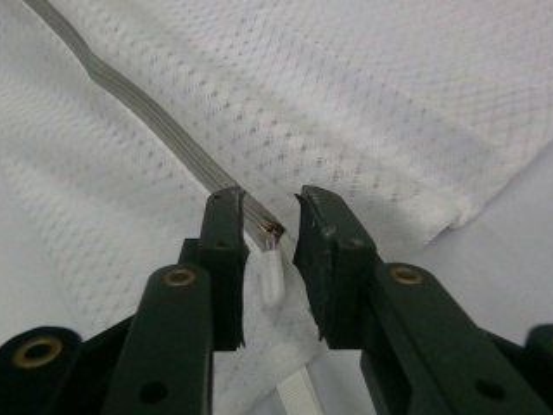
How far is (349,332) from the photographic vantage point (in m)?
0.079

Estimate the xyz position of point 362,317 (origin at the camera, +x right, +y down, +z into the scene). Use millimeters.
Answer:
(17, 23, 79)

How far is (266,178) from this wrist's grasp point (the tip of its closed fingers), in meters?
0.033

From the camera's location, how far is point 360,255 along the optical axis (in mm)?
75

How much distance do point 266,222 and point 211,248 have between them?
0.219 ft

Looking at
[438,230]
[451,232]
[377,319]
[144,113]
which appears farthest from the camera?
[144,113]

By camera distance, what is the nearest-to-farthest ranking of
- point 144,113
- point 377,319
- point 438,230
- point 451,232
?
point 377,319, point 438,230, point 451,232, point 144,113

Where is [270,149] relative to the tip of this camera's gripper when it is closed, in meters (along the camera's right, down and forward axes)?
(-0.003, -0.028, 0.025)

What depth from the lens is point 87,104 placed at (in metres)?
0.183

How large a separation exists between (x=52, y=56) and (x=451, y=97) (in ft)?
0.643

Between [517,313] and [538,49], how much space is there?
11.3 cm

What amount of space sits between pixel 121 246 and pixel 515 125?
0.534ft

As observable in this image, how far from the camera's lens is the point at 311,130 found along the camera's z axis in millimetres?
153

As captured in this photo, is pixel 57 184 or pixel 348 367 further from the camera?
pixel 57 184

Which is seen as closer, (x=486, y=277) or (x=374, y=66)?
(x=486, y=277)

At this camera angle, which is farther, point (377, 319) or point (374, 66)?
point (374, 66)

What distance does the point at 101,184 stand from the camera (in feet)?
0.541

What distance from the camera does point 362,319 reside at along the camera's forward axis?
7.9 cm

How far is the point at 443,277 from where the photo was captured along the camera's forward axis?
133 millimetres

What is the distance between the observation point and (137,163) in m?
0.165

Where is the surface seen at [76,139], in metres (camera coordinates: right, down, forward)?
(-0.097, -0.033, 0.176)

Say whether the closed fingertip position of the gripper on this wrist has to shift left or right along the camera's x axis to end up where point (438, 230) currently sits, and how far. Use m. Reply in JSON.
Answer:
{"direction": "right", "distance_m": 0.047}

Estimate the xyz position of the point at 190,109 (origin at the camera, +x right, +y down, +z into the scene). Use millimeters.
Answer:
(-37, -42, 159)

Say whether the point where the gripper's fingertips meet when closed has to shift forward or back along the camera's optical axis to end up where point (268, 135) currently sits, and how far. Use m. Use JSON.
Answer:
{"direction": "forward", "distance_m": 0.025}

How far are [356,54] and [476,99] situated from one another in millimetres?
55

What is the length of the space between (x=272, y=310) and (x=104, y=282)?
0.068 metres

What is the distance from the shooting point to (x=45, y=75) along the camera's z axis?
19.5 cm
